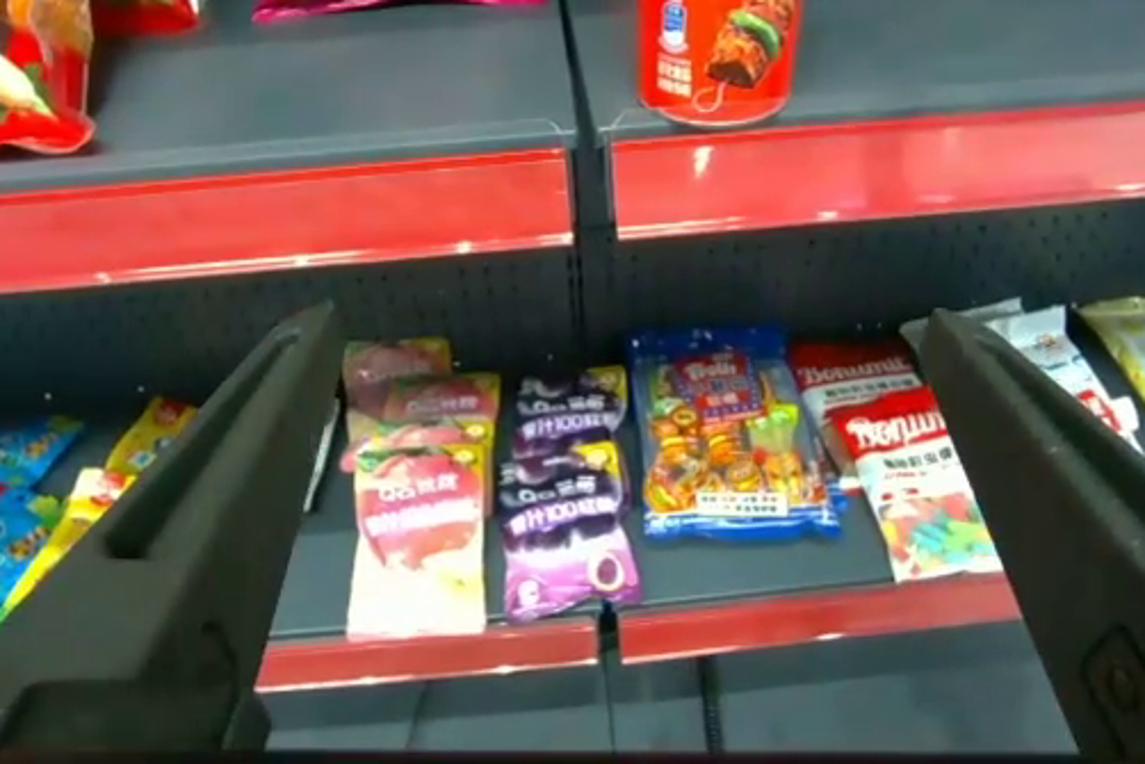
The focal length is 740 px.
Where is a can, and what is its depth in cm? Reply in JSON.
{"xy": [721, 1], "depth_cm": 27.1}
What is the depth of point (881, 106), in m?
0.29
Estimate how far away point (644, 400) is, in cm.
69.9
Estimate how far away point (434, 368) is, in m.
0.77
